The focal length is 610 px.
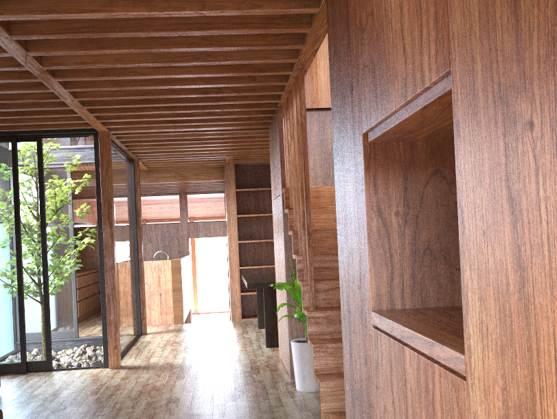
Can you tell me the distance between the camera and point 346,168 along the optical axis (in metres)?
2.53

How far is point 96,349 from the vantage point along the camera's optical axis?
294 inches

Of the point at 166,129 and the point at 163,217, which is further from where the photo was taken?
the point at 163,217

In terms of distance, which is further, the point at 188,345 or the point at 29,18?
the point at 188,345

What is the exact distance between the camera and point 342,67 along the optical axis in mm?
2532

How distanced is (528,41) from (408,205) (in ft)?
4.01

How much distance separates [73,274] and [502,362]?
7.34m

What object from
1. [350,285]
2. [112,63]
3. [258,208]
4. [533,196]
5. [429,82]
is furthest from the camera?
[258,208]

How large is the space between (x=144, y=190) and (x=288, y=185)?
236 inches

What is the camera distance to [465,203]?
1.33 meters

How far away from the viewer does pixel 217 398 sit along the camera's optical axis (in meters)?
4.53

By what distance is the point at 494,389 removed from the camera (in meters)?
1.22

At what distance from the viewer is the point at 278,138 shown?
5223 millimetres

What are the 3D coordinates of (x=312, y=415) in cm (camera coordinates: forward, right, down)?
(402, 22, 137)

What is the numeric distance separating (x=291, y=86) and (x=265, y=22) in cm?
122

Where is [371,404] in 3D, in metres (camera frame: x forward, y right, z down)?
(2.24, 0.35, 0.72)

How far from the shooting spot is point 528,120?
1054 mm

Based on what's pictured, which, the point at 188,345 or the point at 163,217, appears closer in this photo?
the point at 188,345

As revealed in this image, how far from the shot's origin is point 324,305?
4.12m

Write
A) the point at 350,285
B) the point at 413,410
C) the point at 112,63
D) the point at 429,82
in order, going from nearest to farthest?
the point at 429,82
the point at 413,410
the point at 350,285
the point at 112,63

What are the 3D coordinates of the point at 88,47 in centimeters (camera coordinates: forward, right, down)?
(345, -107, -91)

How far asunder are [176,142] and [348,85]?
4.53 metres

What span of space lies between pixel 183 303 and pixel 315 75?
3759 millimetres
